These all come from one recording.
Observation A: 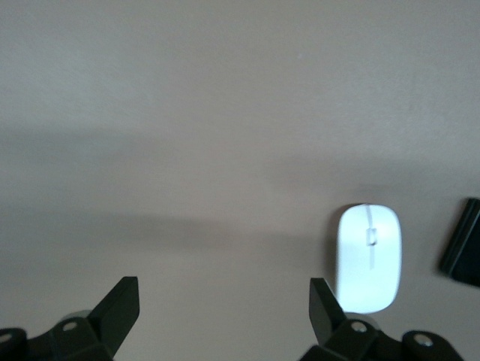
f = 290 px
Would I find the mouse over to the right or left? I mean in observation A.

right

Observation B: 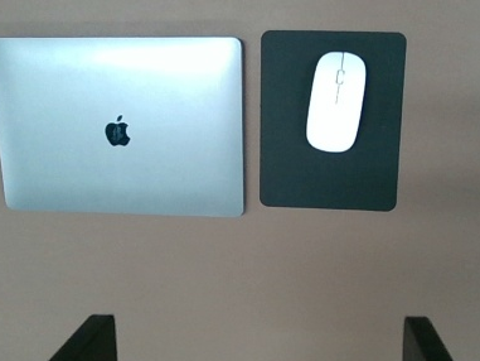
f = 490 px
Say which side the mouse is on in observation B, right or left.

right

